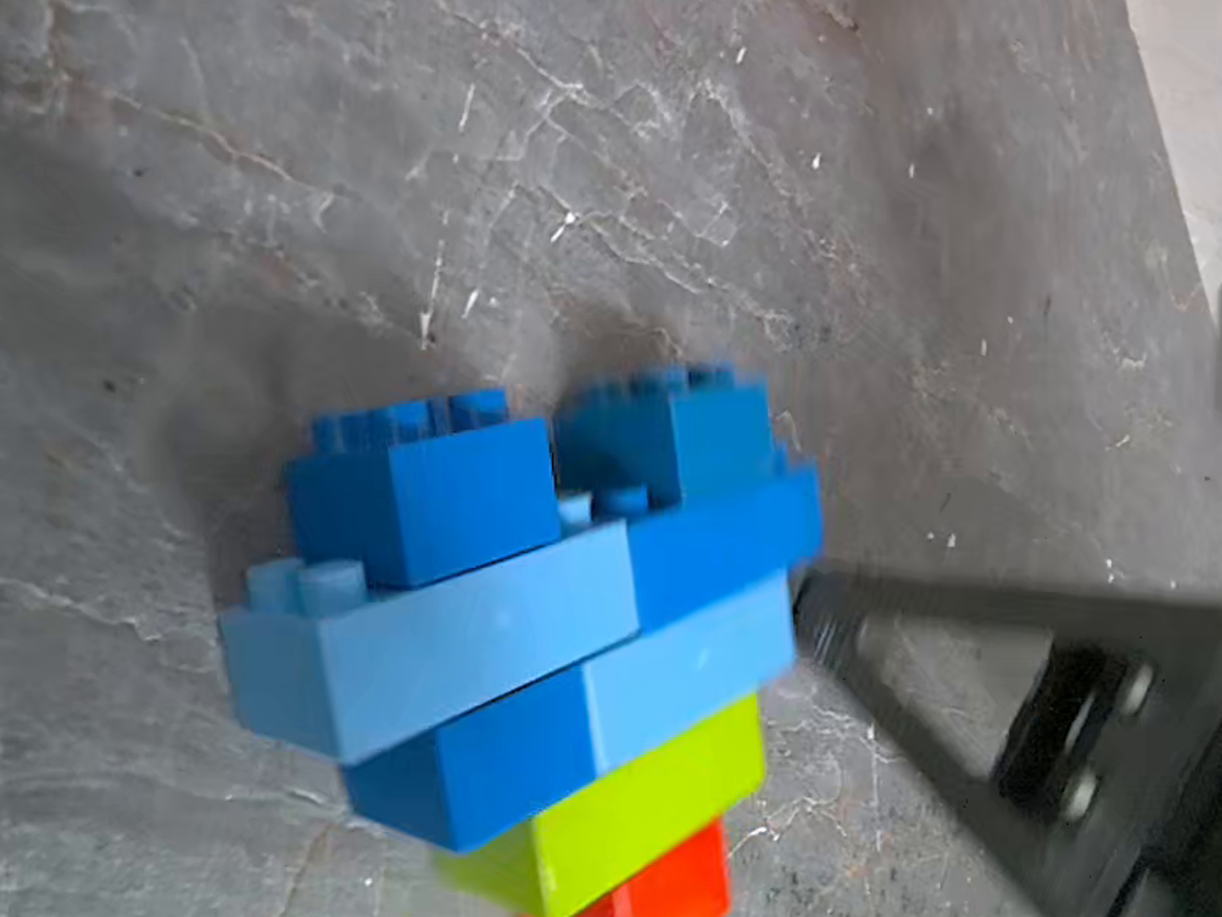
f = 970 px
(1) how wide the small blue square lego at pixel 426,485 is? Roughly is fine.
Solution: about 27mm
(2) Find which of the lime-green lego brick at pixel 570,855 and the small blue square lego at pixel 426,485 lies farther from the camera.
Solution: the lime-green lego brick
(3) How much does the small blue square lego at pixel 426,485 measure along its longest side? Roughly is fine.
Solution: about 42mm
